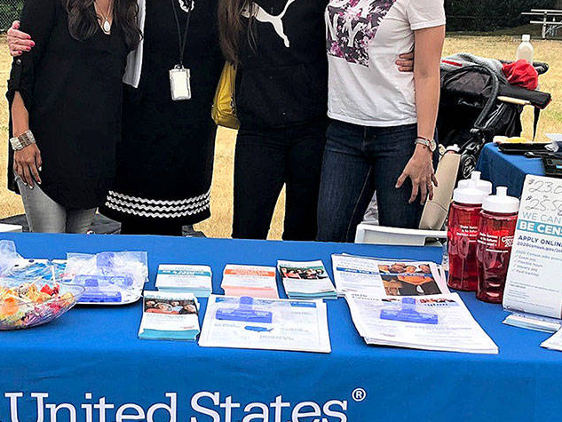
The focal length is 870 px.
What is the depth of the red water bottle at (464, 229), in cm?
177.8
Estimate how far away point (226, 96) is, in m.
2.717
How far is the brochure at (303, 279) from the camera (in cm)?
182.4
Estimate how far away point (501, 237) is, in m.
1.726
